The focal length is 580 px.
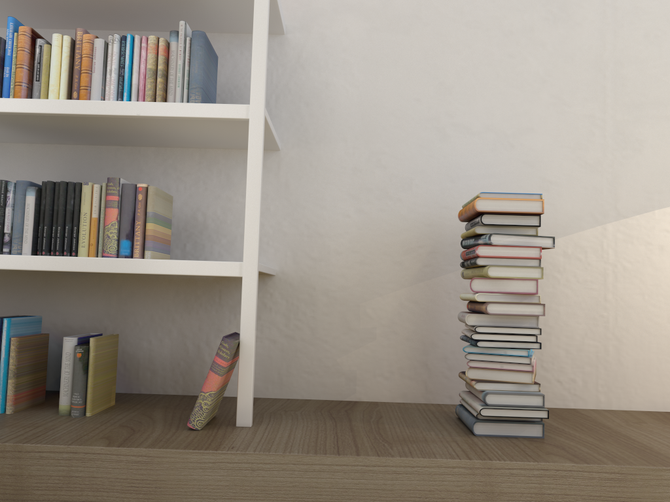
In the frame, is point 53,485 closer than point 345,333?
Yes

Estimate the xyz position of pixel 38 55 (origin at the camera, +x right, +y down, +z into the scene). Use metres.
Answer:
(-0.92, -0.61, 1.80)

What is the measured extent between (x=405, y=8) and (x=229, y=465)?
172 cm

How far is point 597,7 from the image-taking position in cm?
218

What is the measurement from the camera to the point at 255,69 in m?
1.71

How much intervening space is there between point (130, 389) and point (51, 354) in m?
0.32

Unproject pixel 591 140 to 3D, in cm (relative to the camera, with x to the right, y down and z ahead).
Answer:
(95, -41, 215)

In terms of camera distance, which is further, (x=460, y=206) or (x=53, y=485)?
(x=460, y=206)

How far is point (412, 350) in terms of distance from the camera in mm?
2099

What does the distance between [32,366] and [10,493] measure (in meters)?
0.51

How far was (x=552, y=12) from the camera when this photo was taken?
2.18m

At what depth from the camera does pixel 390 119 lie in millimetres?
2162

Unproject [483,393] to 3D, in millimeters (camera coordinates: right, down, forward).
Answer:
(423, 407, 1658)

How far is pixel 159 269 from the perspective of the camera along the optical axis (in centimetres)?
167

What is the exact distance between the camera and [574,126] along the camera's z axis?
7.05 feet

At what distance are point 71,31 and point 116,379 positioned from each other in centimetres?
132

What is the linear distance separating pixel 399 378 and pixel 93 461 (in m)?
1.07

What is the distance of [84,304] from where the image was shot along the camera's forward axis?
2126mm

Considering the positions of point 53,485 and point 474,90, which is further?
point 474,90

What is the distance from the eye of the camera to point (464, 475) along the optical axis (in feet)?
4.51

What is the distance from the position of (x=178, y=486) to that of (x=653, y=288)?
5.72 ft
